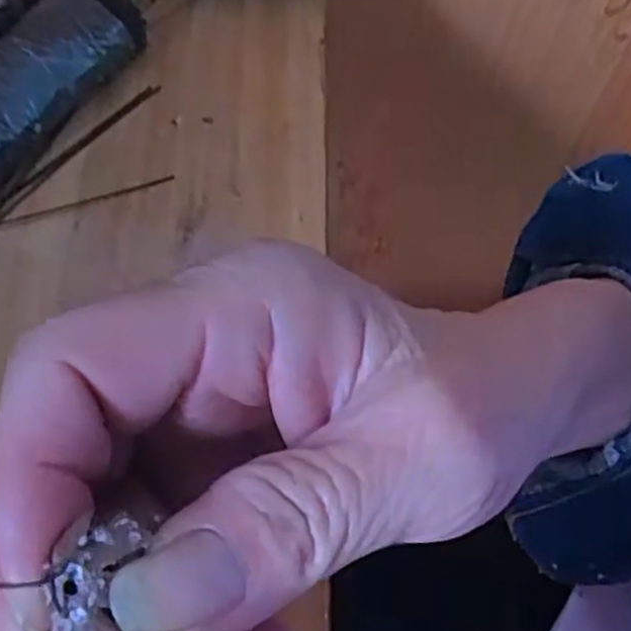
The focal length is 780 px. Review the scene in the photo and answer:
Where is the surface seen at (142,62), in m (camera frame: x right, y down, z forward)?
(-0.071, -0.102, 0.320)

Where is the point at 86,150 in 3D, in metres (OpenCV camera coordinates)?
(-0.086, -0.062, 0.292)

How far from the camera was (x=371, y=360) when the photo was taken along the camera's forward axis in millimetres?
143

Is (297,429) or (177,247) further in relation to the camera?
(177,247)

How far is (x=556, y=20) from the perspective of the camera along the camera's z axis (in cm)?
46.1

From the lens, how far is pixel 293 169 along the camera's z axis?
0.31 metres

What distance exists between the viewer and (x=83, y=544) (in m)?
0.11

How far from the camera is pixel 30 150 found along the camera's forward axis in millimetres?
282

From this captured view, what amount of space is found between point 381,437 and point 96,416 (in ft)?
0.15

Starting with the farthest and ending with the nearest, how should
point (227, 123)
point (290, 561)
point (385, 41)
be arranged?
point (385, 41) → point (227, 123) → point (290, 561)

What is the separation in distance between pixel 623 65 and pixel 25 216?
0.37 metres

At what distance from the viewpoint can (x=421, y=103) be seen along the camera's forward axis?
51.1 centimetres

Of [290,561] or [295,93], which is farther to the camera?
[295,93]

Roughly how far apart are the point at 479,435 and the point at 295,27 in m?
0.27

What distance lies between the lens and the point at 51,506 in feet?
0.38

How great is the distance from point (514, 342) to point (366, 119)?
37.0cm

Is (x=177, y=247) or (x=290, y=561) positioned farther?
(x=177, y=247)

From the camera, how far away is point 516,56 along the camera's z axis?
0.48 meters

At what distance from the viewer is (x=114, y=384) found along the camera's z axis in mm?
125

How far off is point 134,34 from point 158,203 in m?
0.08

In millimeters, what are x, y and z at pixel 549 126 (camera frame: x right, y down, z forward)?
(150, -120, 522)

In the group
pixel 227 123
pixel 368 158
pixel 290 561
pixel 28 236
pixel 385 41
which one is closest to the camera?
pixel 290 561

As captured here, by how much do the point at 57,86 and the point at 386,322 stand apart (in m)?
0.20
